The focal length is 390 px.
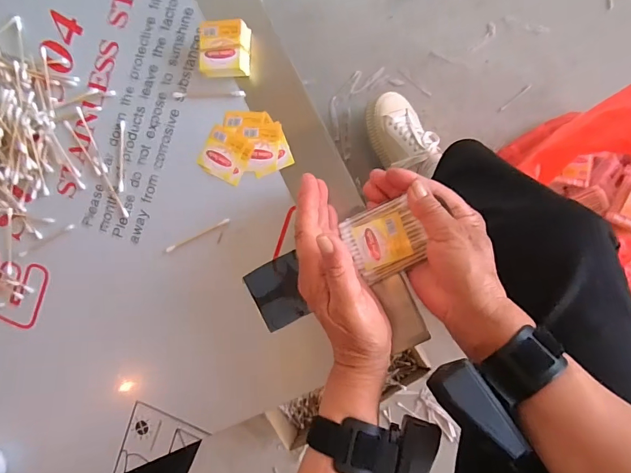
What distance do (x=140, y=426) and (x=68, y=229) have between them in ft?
0.69

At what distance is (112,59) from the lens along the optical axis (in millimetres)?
401

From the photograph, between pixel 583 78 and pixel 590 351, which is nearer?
pixel 590 351

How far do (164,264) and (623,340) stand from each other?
394 mm

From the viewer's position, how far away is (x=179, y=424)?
385mm

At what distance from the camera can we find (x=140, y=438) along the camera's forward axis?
15.19 inches

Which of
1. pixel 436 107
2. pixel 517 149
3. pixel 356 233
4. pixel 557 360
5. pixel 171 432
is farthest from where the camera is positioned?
pixel 436 107

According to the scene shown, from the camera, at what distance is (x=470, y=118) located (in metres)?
0.77

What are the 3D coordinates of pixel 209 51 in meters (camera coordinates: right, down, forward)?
(-0.097, -0.169, 0.359)

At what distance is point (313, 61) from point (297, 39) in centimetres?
5.8

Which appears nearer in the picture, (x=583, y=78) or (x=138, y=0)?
(x=138, y=0)

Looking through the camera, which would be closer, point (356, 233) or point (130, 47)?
point (356, 233)

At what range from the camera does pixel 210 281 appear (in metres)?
0.38

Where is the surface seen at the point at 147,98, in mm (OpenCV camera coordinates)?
(-169, -139, 395)

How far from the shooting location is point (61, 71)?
0.41 meters

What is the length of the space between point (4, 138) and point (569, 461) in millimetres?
552

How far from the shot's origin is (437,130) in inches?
31.14

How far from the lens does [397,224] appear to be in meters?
0.34

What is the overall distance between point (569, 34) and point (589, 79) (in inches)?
4.09

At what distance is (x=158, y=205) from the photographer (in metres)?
0.39

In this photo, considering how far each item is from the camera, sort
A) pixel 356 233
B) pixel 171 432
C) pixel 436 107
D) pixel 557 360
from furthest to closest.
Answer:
pixel 436 107
pixel 171 432
pixel 356 233
pixel 557 360

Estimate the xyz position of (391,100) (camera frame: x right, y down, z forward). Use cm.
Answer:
(14.1, -25.3, 73.2)

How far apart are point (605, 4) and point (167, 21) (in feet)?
2.62
